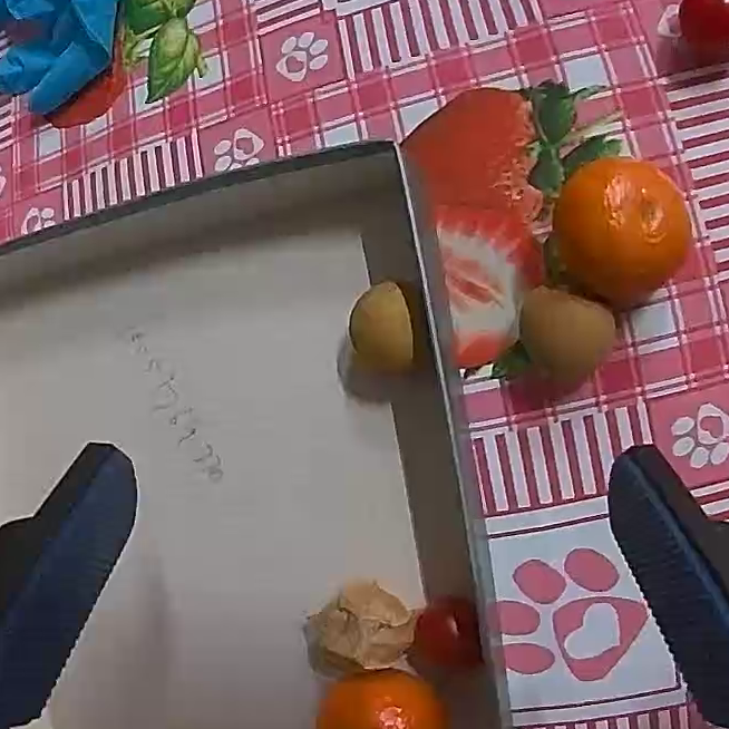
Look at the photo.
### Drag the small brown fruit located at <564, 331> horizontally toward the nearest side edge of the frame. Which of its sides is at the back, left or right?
left

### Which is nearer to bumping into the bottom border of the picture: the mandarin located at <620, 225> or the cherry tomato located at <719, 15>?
the mandarin

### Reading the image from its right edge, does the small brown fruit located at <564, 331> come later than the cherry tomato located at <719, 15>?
yes

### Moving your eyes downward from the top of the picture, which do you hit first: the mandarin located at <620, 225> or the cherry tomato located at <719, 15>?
the cherry tomato

